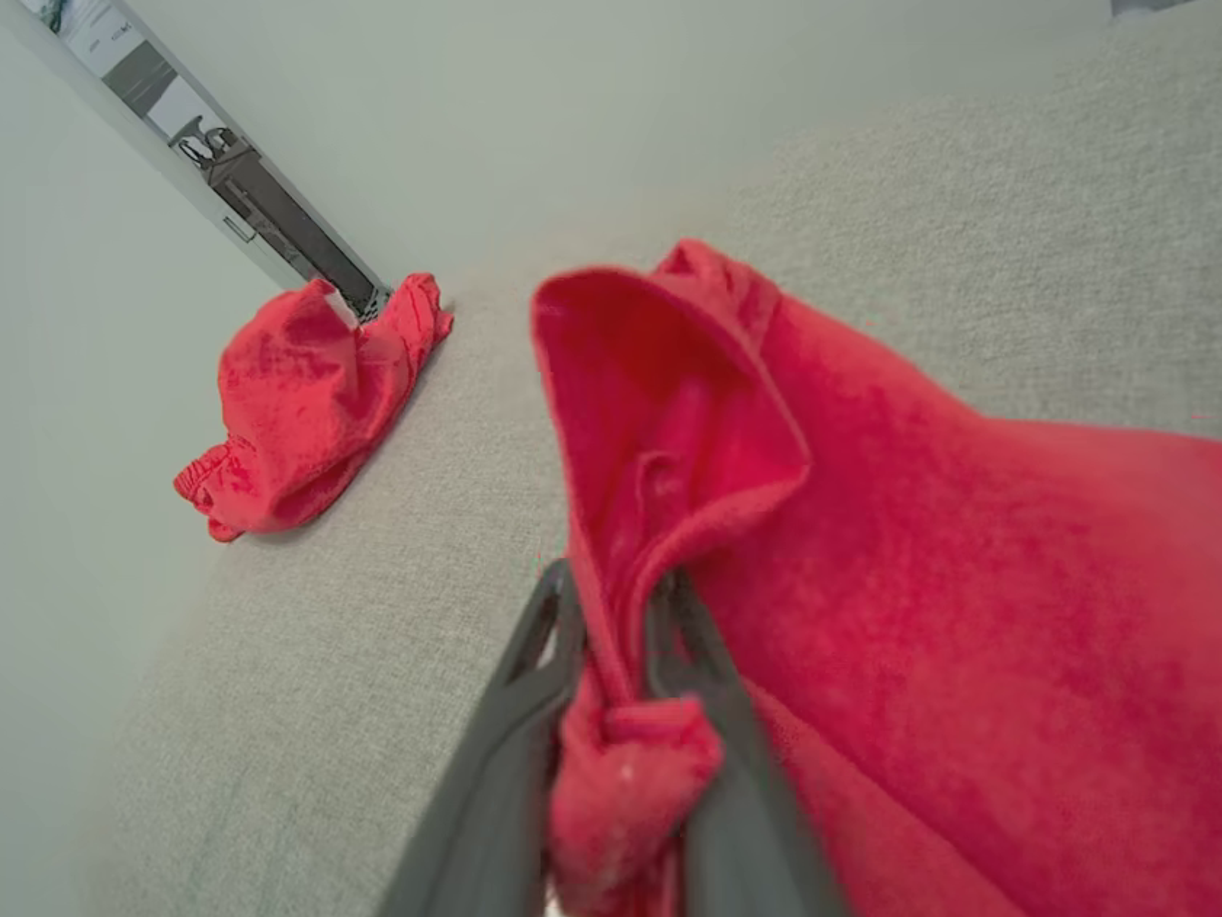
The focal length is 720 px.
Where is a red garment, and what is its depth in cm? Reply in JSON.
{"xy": [318, 375], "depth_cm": 38.1}
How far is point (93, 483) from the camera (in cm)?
74.1
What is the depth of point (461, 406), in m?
0.364
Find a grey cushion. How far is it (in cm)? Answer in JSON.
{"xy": [1184, 244], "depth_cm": 17.7}
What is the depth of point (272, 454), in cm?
36.9
